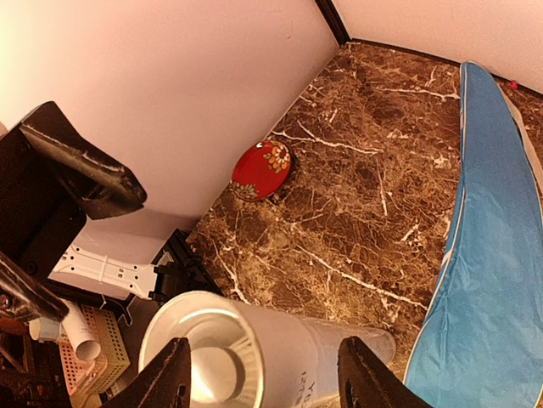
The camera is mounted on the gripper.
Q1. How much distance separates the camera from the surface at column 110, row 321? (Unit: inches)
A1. Approx. 28.2 in

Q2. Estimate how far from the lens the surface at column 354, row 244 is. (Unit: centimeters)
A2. Approx. 48.5 cm

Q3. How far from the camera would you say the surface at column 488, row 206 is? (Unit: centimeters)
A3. Approx. 34.8 cm

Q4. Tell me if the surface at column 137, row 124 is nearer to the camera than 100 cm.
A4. Yes

